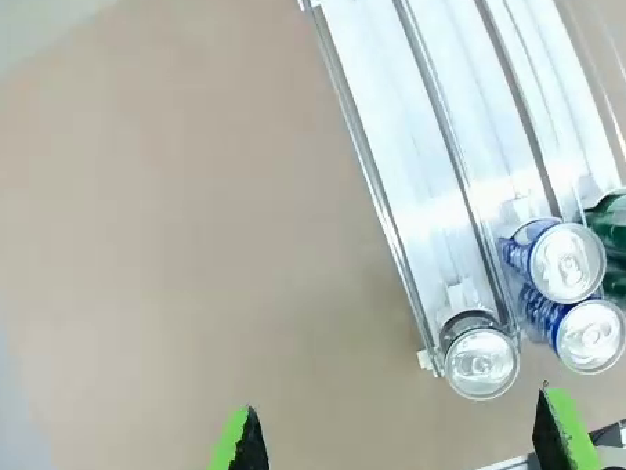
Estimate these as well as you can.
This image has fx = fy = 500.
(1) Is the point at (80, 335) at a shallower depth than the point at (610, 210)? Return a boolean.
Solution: False
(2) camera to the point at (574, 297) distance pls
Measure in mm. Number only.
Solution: 290
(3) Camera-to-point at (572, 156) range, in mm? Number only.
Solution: 408
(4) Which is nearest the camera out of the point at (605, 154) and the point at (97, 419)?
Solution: point at (605, 154)
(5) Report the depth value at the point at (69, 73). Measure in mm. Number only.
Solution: 509
